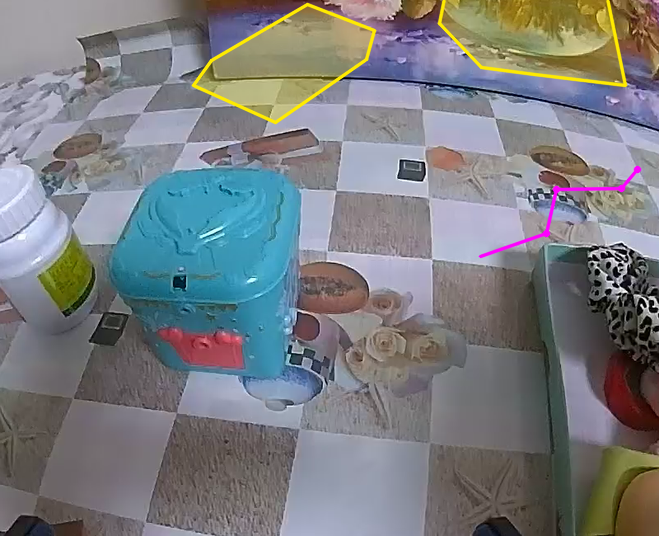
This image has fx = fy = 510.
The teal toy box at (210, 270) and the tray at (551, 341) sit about 175 mm from each other.
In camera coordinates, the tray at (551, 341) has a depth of 247 mm.
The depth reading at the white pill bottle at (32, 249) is 243 mm.
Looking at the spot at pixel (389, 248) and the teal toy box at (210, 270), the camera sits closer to the teal toy box at (210, 270).
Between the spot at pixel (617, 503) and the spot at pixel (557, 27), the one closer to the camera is the spot at pixel (617, 503).
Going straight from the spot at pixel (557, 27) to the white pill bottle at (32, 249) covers 482 mm.
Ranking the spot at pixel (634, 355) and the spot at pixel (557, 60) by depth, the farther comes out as the spot at pixel (557, 60).
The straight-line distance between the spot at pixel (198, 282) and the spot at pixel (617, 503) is 212 mm.
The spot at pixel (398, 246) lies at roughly 328 mm from the camera.
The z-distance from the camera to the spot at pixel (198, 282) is 201 mm.
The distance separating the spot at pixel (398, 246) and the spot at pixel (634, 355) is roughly 161 mm.
